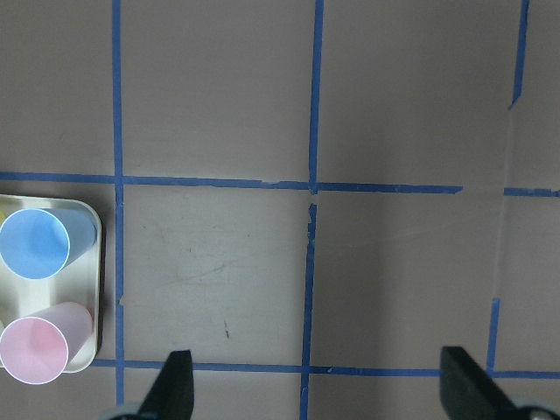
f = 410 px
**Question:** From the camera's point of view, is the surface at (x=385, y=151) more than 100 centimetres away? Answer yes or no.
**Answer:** no

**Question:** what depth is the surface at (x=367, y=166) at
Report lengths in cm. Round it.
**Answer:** ~50 centimetres

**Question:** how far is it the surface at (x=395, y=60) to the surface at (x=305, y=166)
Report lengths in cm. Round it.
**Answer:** ~17 centimetres

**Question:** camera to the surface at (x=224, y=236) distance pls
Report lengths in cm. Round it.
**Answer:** ~51 centimetres

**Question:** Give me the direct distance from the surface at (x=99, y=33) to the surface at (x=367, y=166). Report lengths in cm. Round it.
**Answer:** ~36 centimetres

